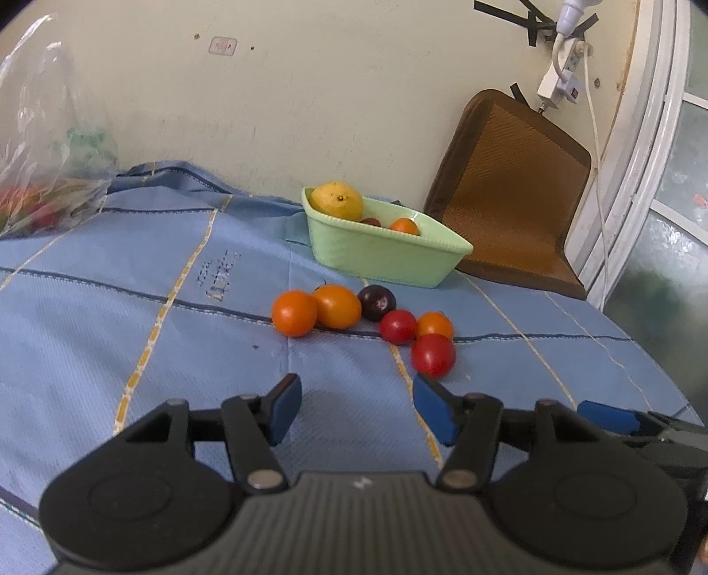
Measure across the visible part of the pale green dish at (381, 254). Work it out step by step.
Real size ≈ 14.9 cm
Edges: (308, 225), (462, 258)
Apparent size = sqrt((462 - 308)^2 + (258 - 225)^2) = 157 px
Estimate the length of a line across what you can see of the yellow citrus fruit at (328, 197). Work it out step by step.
Real size ≈ 6.7 cm
Edges: (308, 192), (363, 206)
Apparent size = sqrt((363 - 308)^2 + (206 - 192)^2) = 57 px
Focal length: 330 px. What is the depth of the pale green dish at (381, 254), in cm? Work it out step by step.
Depth = focal length * real size / apparent size = 330 * 14.9 / 157 = 31.3 cm
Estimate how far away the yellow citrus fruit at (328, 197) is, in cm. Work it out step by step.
Depth = focal length * real size / apparent size = 330 * 6.7 / 57 = 38.8 cm
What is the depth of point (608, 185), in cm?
54.0
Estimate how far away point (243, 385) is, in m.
0.16
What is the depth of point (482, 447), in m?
0.07
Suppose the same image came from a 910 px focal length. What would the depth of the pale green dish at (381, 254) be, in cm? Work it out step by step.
Depth = focal length * real size / apparent size = 910 * 14.9 / 157 = 86.4 cm
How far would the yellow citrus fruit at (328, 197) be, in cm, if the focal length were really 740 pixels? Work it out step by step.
Depth = focal length * real size / apparent size = 740 * 6.7 / 57 = 87.0 cm
